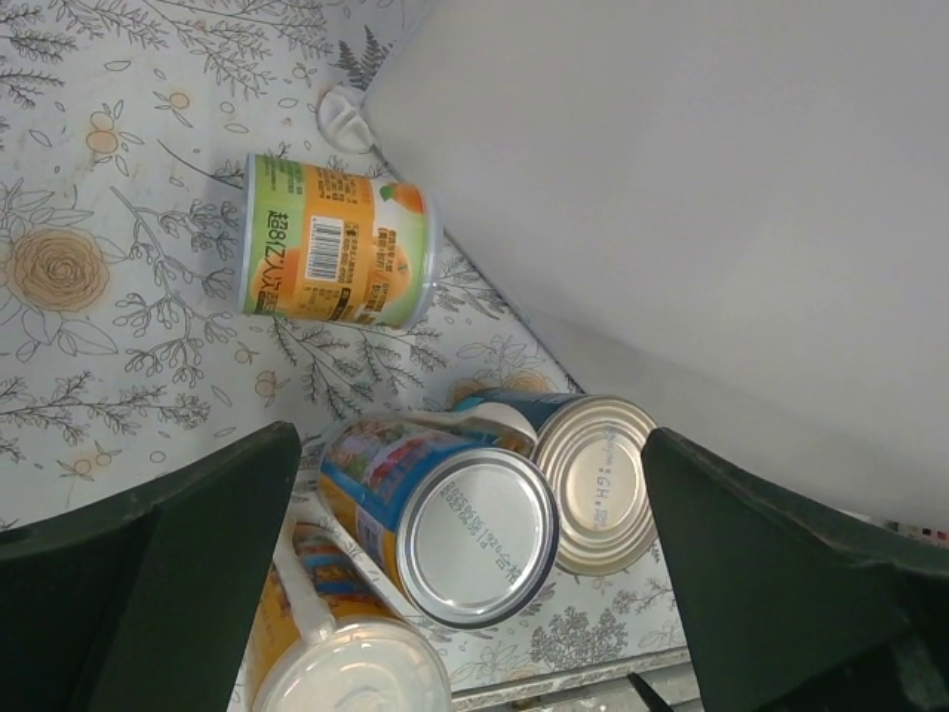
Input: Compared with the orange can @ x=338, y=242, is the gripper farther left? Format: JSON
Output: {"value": false}
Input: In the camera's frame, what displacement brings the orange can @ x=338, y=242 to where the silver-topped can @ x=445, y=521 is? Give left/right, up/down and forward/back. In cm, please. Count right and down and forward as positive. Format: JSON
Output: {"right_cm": 4.9, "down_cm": 10.7, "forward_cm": -5.2}
